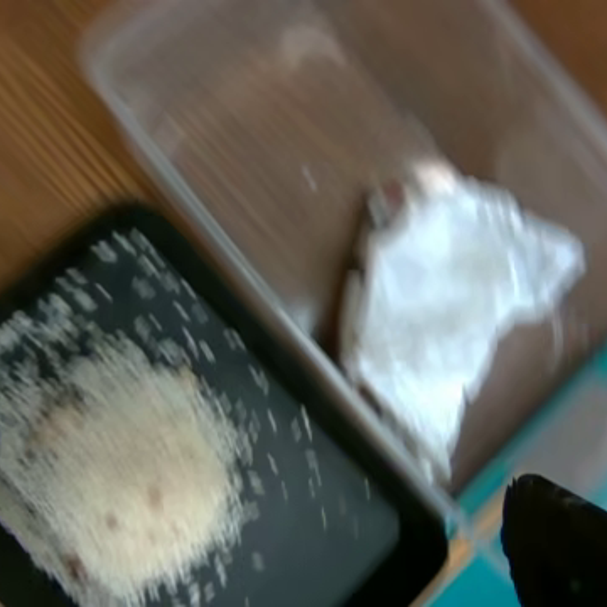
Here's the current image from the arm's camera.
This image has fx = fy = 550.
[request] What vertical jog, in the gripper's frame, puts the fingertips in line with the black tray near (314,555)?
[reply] down 0.199 m
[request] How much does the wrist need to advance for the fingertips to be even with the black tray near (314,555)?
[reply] 0.150 m
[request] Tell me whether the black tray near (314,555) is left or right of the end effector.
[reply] right
